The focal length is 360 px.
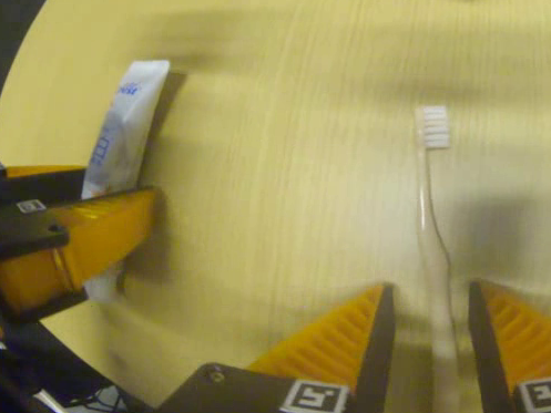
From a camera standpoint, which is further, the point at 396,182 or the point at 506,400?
the point at 396,182

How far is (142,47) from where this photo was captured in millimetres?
237

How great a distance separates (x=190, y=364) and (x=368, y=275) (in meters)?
0.143

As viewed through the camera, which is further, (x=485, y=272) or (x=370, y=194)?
(x=370, y=194)

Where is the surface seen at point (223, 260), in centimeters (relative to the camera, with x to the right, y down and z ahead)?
(-2.9, 3.2, 18.7)

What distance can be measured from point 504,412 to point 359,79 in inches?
6.39

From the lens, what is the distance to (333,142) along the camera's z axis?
160 millimetres

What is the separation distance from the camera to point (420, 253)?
0.460 feet

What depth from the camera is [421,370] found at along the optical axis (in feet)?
0.458

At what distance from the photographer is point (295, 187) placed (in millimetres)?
168

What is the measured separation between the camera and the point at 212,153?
192 millimetres

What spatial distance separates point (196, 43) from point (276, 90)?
81 mm

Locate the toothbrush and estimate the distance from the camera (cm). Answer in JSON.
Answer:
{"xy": [428, 235], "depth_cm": 13.8}

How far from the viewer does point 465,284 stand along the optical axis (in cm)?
13.1

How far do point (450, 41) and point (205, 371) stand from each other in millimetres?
181

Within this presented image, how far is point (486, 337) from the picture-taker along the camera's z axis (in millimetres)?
99

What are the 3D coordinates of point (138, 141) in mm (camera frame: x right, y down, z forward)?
(-84, -37, 195)

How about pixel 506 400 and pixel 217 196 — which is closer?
pixel 506 400
